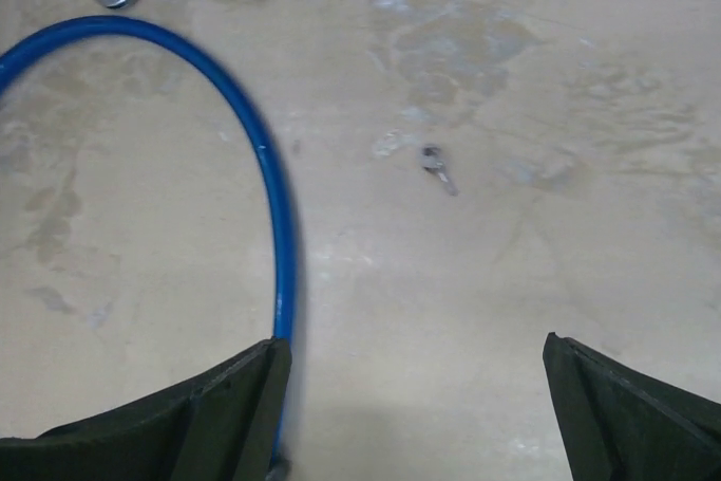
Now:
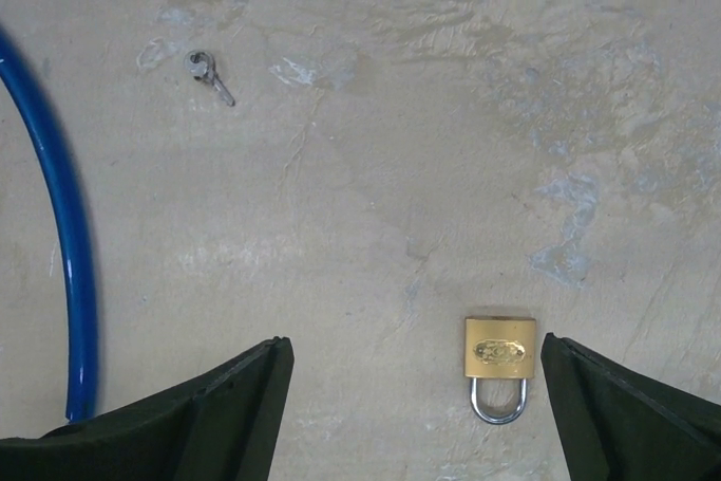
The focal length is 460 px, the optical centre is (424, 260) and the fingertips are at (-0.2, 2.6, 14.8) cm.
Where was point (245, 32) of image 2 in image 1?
[474, 132]
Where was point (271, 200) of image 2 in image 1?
[479, 282]
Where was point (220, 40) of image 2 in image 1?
[450, 137]
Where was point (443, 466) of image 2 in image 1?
out of view
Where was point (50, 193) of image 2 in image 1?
[275, 248]
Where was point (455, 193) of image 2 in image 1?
[654, 297]
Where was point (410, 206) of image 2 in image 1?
[610, 304]
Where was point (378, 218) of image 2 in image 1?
[578, 311]
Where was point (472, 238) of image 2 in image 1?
[666, 340]
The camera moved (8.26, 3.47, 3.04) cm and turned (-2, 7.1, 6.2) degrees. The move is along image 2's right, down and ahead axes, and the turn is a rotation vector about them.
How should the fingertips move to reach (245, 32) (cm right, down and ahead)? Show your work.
In image 1: (474, 132)
Lens distortion: small
With the camera's turn undone = (474, 132) rotated by (2, -7.1, -6.2) degrees = (402, 113)
Parallax in x = 402 - 245 = 157 px
Pixels from centre = 402 - 424 = -22 px
Depth = (focal length · move right - pixels from centre · move ahead) / parallax = (460 · 8.26 - (-22) · 3.04) / 157 = (3799.6 - (-66.88)) / 157 = 3866.48 / 157 = 24.6 cm
Right of the camera ≈ -9.7 cm
Down from the camera ≈ -12.3 cm
Offset = (right, down, depth) - fingertips = (-9.7, -12.3, 24.6) - (-0.2, 2.6, 14.8) = (-9.5, -14.9, 9.8) cm
Would closing now pinch that exact spot? no
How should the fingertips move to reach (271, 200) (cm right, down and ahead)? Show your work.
In image 1: (479, 282)
Lens distortion: small
With the camera's turn undone = (479, 282) rotated by (2, -7.1, -6.2) degrees = (423, 263)
Parallax in x = 423 - 271 = 152 px
Pixels from centre = 423 - 424 = -1 px
Depth = (focal length · move right - pixels from centre · move ahead) / parallax = (460 · 8.26 - (-1) · 3.04) / 152 = (3799.6 - (-3.04)) / 152 = 3802.64 / 152 = 25.0 cm
Right of the camera = (x - centre x) · depth / focal length = (271 - 424) · 25.0 / 460 = -8.3 cm
Down from the camera = (y - centre y) · depth / focal length = (200 - 260) · 25.0 / 460 = -3.3 cm
Offset = (right, down, depth) - fingertips = (-8.3, -3.3, 25.0) - (-0.2, 2.6, 14.8) = (-8.1, -5.9, 10.2) cm
Would closing now pinch that exact spot? no
